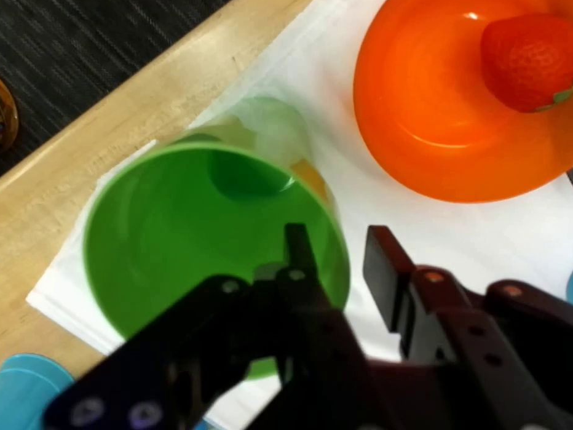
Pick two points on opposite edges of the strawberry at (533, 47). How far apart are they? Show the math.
Actual span ≈ 4.5 cm
Opposite edges: (531, 13), (539, 111)
Span in pixels = √((539 − 531)² + (111 − 13)²) = 98 px
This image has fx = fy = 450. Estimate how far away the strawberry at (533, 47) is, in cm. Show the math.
Distance = focal length × actual span / span in pixels = 450 × 4.5 / 98 = 20.7 cm
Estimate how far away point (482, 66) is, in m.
0.23
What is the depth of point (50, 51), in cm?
119.1
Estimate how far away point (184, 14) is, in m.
1.13
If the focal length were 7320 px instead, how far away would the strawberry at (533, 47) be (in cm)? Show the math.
Distance = focal length × actual span / span in pixels = 7320 × 4.5 / 98 = 336.1 cm
